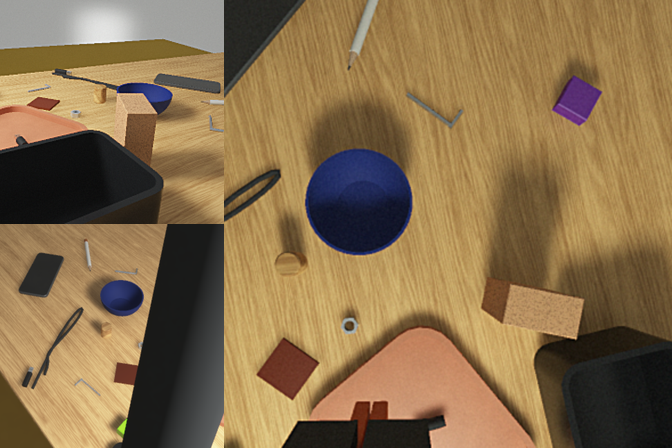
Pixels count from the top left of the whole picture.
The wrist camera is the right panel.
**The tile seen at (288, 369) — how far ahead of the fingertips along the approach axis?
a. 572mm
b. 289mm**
b

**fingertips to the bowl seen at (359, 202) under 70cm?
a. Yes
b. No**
a

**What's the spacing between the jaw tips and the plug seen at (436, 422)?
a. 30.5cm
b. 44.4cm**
a

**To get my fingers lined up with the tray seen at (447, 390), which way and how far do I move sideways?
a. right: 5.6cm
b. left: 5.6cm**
a

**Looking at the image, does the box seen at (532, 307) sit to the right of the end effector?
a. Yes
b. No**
a

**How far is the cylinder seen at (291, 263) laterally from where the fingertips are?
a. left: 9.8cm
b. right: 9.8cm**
a

